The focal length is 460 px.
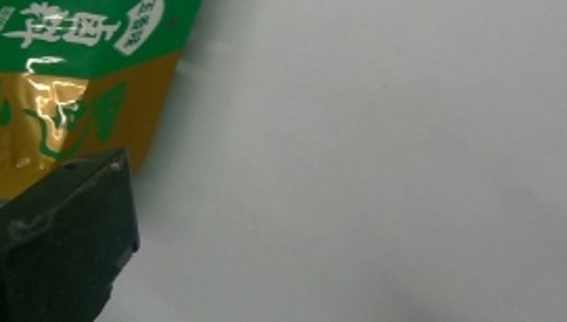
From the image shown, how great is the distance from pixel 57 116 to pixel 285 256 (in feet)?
0.383

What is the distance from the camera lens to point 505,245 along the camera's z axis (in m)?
0.148

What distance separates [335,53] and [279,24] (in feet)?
0.117

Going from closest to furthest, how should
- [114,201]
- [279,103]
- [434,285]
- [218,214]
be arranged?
[114,201]
[434,285]
[218,214]
[279,103]

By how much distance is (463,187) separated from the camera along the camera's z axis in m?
0.161

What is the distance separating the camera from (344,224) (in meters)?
0.161

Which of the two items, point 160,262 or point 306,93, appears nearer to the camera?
point 160,262

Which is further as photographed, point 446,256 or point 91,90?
point 91,90

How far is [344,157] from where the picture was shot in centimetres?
17.5

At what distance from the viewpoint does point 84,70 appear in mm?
209

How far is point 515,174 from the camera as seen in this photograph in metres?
0.160

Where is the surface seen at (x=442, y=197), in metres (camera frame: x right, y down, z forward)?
(0.057, 0.013, 0.160)

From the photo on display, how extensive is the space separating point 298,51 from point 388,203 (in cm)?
8.8

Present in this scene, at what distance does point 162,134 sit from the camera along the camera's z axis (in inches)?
7.67

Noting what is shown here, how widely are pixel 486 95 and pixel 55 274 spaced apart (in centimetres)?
16.9

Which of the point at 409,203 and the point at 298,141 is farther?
the point at 298,141

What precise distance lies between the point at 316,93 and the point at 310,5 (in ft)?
0.197

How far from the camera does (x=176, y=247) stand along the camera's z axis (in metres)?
0.166

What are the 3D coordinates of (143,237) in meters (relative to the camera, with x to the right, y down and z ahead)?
(-0.050, 0.027, 0.170)

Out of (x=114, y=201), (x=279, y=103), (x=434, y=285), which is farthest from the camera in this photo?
(x=279, y=103)

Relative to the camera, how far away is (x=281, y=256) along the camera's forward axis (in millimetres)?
158

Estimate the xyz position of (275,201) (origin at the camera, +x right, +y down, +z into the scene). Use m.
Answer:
(-0.003, 0.015, 0.170)

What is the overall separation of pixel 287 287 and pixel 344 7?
5.59 inches
